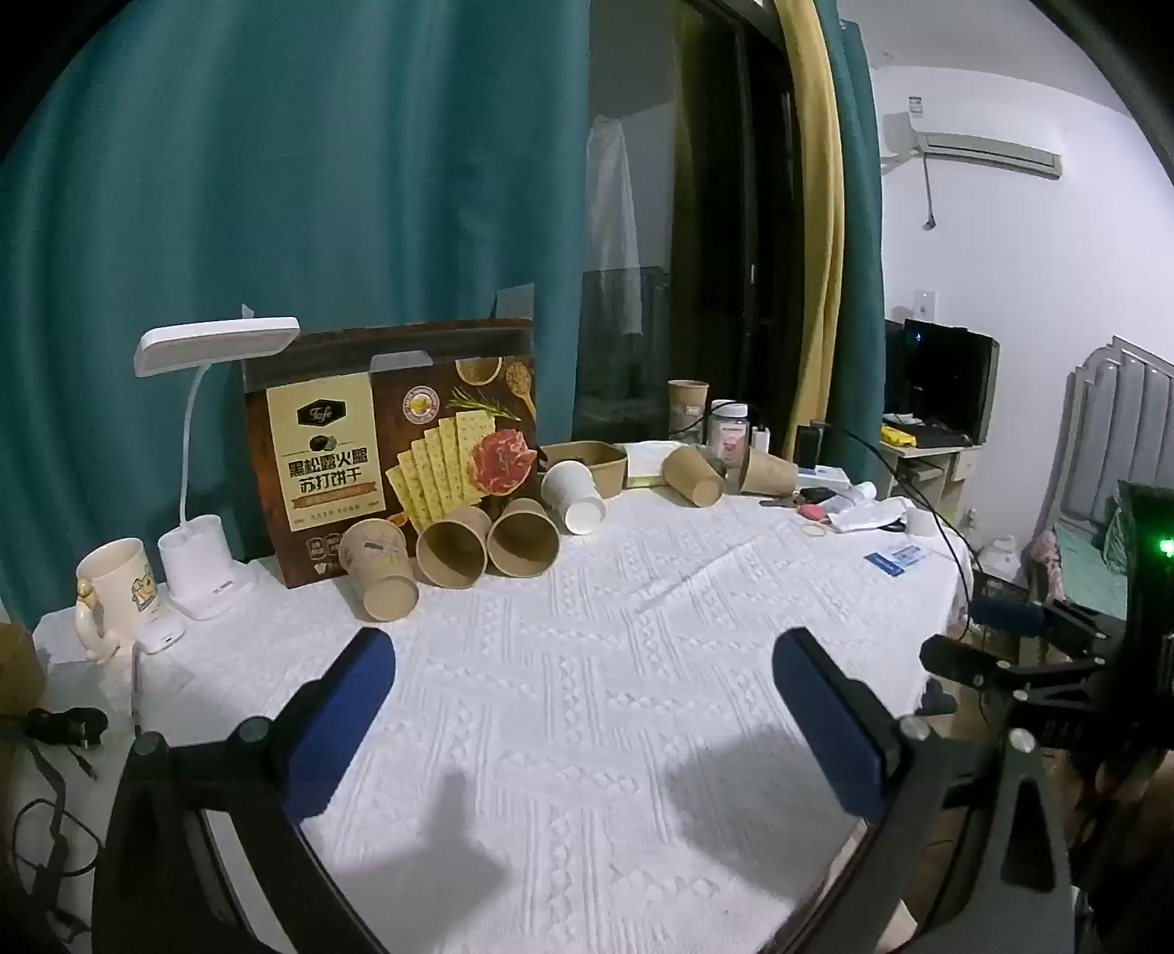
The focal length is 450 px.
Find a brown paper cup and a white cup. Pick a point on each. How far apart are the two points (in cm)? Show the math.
Brown paper cup: at (523, 538), depth ~ 50.1 cm
White cup: at (569, 485), depth ~ 56.7 cm
Gap across the image ~ 7.9 cm
Depth gap = 56.7 - 50.1 = 6.6 cm
Distance = sqrt(gap across the image**2 + depth gap**2) = sqrt(7.9**2 + 6.6**2) = 10.3 cm
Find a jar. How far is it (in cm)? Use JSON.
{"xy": [727, 442], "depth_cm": 76.9}
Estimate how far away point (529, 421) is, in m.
0.543
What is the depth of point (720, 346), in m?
1.265
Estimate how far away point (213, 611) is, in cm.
34.9
